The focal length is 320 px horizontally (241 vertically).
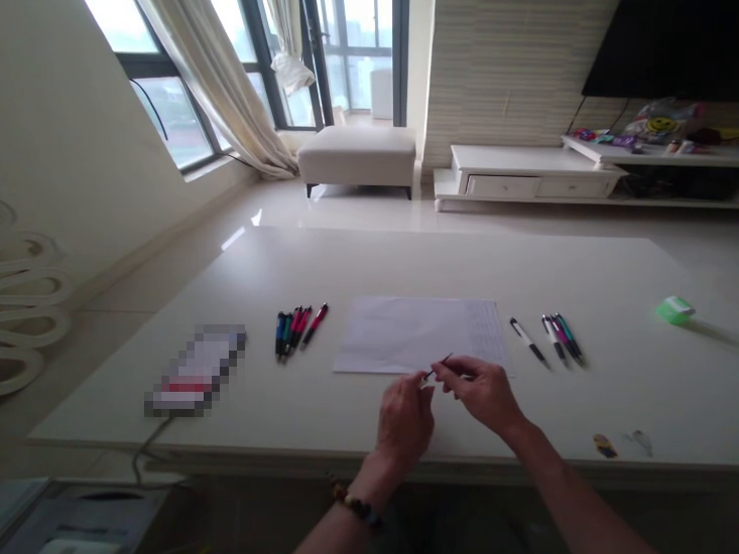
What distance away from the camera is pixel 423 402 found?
449 millimetres

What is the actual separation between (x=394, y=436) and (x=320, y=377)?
0.610ft

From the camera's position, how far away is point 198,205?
1802 mm

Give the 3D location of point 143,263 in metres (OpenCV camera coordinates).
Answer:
(-1.083, -0.103, 1.711)

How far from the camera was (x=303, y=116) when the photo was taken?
2802 millimetres

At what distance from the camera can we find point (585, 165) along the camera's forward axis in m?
1.526

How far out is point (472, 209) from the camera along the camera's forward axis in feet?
5.869

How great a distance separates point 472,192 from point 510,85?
2.817 ft

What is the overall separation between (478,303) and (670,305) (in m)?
0.371

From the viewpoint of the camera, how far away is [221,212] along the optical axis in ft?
6.737

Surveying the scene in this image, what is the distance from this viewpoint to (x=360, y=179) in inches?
70.24

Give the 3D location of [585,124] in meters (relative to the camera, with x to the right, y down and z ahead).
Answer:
(1.322, -1.238, 1.657)

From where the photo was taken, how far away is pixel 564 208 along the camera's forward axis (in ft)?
5.423

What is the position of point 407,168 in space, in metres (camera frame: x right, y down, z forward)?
(0.220, -0.847, 1.775)

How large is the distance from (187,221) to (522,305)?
1.796 metres

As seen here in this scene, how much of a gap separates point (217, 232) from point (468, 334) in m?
1.948

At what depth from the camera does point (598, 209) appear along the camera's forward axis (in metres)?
1.693
